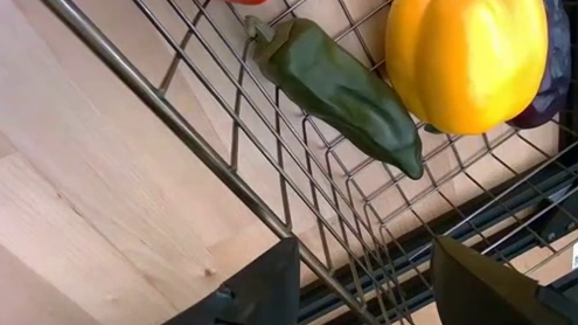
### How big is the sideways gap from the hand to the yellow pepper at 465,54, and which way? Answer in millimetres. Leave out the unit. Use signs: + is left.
-55

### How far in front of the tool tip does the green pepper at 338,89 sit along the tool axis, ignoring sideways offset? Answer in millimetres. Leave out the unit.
99

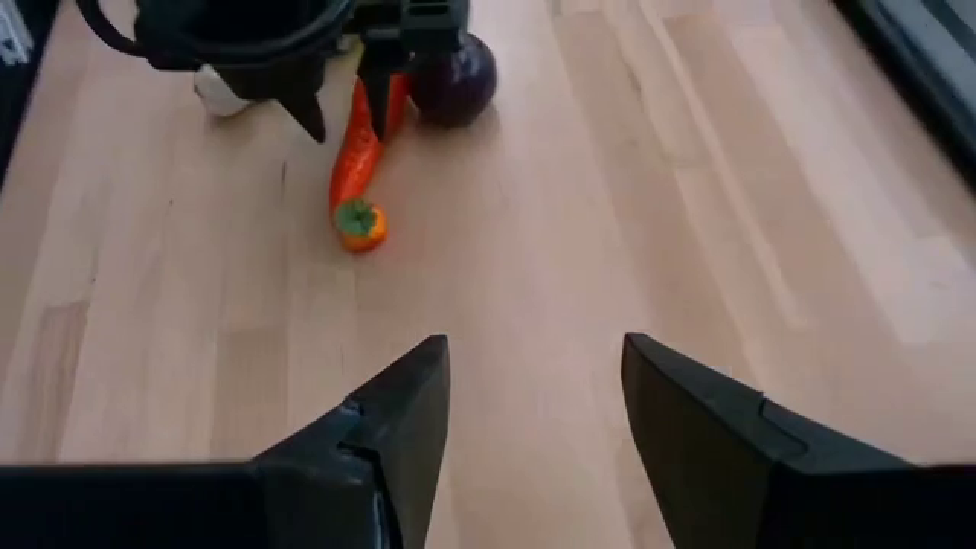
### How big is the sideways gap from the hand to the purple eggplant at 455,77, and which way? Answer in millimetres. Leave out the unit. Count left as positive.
32

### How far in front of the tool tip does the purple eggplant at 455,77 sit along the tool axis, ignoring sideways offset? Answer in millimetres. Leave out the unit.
291

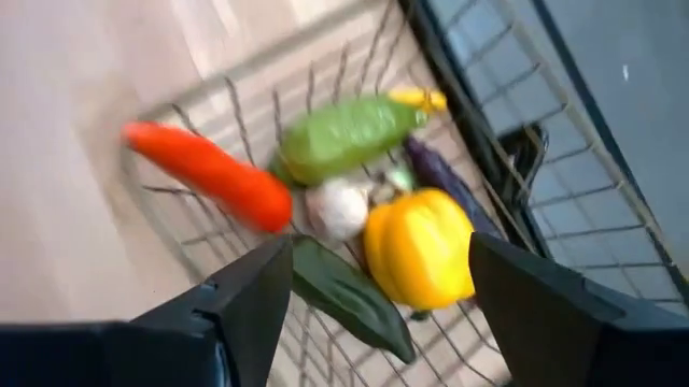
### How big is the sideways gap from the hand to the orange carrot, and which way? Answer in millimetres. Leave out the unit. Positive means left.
77

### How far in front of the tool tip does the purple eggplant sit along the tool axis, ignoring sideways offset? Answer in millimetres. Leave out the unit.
169

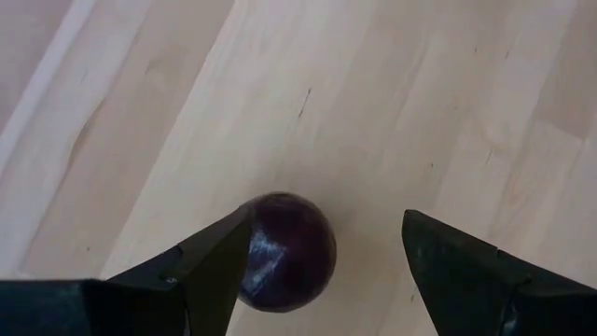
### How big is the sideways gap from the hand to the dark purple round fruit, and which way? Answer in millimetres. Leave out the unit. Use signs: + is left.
19

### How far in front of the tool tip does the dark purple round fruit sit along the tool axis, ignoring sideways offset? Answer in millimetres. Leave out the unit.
37

